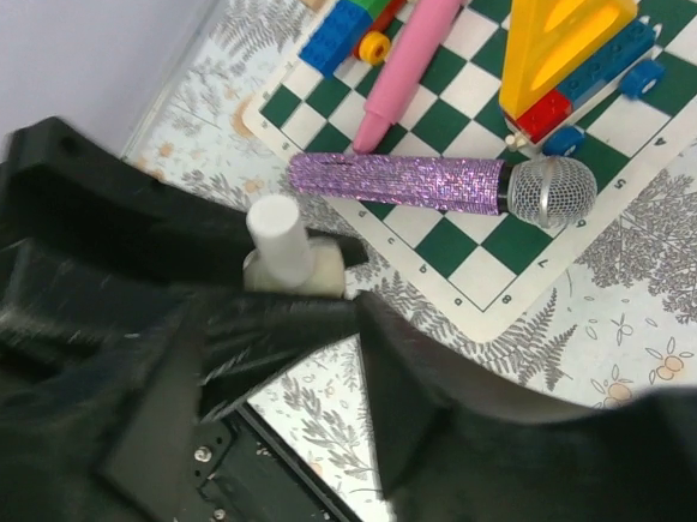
1. Which side of the small bottle seen at (293, 264) is the purple glitter microphone on, left or right?
Right.
2. If a depth image from this camera shows near things brighter, would the purple glitter microphone appear brighter than the small bottle seen at (293, 264)?
No.
3. In a mirrored, selfie-style preview of this shot, which way from the purple glitter microphone is the small bottle seen at (293, 264): right or left?
Right.
4. Would the purple glitter microphone need a longer hook than the small bottle seen at (293, 264) to pull it in to the camera?
Yes.
